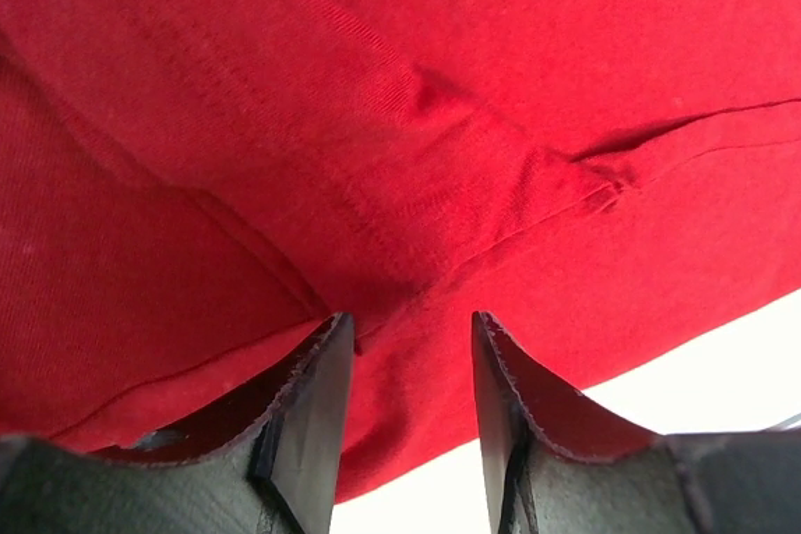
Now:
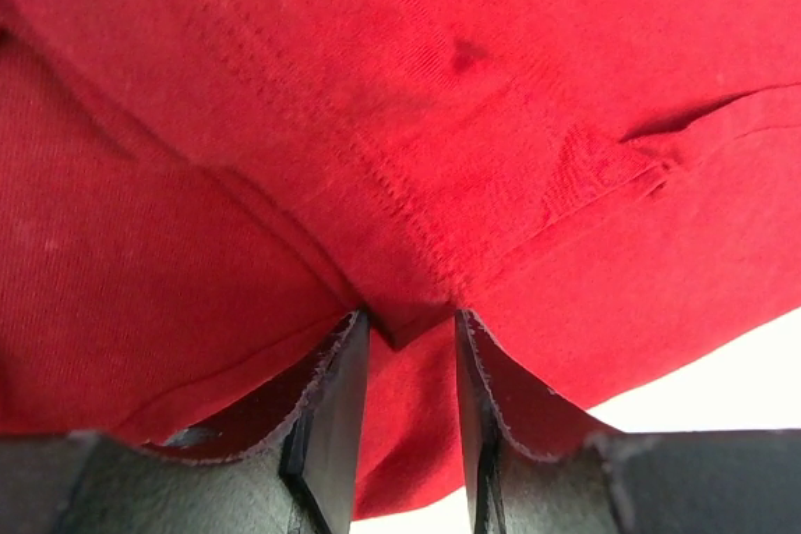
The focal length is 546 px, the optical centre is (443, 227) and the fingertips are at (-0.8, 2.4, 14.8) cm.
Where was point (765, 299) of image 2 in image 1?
[717, 305]
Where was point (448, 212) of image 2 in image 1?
[409, 228]
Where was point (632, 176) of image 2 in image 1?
[588, 193]
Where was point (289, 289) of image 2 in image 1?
[256, 297]
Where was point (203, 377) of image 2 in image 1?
[168, 375]
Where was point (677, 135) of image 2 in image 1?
[632, 154]
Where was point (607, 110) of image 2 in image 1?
[567, 132]
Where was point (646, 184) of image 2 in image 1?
[602, 200]
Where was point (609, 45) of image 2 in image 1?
[570, 72]
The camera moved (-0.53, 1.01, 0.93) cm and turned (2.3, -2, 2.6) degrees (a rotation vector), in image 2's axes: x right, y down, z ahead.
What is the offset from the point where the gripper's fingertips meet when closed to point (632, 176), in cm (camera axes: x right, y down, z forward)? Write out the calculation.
In image 1: (588, 193)
Lens distortion: small
Corrected for the turn = (588, 193) rotated by (-2.3, 2, -2.6) degrees = (607, 208)
Parallax in y = 208 - 176 = 32 px
Pixels from centre = 208 - 227 = -19 px
Depth = (focal length * move down - pixels from centre * move ahead) / parallax = (546 * 1.01 - (-19) * 0.93) / 32 = (551.46 - (-17.67)) / 32 = 569.13 / 32 = 17.8 cm
Right of the camera = (x - centre x) * depth / focal length = (632 - 443) * 17.8 / 546 = 6.2 cm
Down from the camera = (y - centre y) * depth / focal length = (176 - 227) * 17.8 / 546 = -1.7 cm
From the fingertips = (right, down, depth) - fingertips = (6.2, -1.7, 17.8) - (-0.8, 2.4, 14.8) = (7.0, -4.1, 3.0) cm
Would the fingertips close on that exact spot? no
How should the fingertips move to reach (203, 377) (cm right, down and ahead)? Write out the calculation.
In image 1: (168, 375)
Lens distortion: small
Corrected for the turn = (168, 375) rotated by (-2.3, 2, -2.6) degrees = (196, 408)
Parallax in y = 408 - 377 = 31 px
Pixels from centre = 408 - 227 = 181 px
Depth = (focal length * move down - pixels from centre * move ahead) / parallax = (546 * 1.01 - 181 * 0.93) / 31 = (551.46 - 168.33) / 31 = 383.13 / 31 = 12.4 cm
Right of the camera = (x - centre x) * depth / focal length = (203 - 443) * 12.4 / 546 = -5.5 cm
Down from the camera = (y - centre y) * depth / focal length = (377 - 227) * 12.4 / 546 = 3.4 cm
From the fingertips = (right, down, depth) - fingertips = (-5.5, 3.4, 12.4) - (-0.8, 2.4, 14.8) = (-4.7, 1.0, -2.4) cm
Would the fingertips close on that exact spot? maybe
